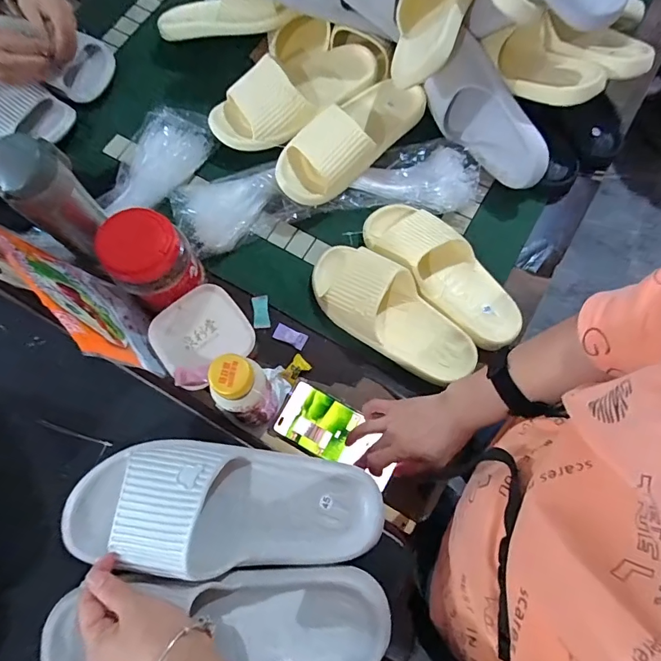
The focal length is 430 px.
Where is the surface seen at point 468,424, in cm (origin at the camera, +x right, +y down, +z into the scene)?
(14.6, 9.9, 45.5)

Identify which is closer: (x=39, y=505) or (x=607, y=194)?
(x=39, y=505)

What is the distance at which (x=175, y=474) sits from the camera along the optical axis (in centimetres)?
38.5

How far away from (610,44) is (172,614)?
0.840m

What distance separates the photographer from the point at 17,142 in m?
0.410

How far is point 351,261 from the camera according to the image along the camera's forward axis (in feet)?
1.910

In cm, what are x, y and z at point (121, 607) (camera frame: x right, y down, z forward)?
(-16.5, 21.9, 34.0)

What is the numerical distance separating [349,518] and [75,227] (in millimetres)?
428

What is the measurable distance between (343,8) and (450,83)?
0.631 ft

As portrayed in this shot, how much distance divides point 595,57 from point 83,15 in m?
0.851

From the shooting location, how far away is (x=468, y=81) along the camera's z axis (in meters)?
0.576

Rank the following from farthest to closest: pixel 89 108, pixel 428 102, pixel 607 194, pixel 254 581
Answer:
pixel 607 194, pixel 89 108, pixel 428 102, pixel 254 581

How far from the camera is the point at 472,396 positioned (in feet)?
1.511

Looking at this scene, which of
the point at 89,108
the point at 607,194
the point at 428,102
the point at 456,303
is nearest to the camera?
the point at 456,303

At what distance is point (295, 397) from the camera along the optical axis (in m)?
0.556

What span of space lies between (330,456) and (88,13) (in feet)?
2.920

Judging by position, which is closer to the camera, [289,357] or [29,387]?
[29,387]

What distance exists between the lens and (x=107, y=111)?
0.708 m

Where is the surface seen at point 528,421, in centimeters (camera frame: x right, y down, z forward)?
(18.0, 8.3, 39.1)

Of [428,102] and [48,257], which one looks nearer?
[48,257]

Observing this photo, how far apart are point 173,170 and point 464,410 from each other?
0.524 meters

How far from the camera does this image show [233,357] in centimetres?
40.4

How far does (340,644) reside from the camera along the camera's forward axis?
1.226 ft
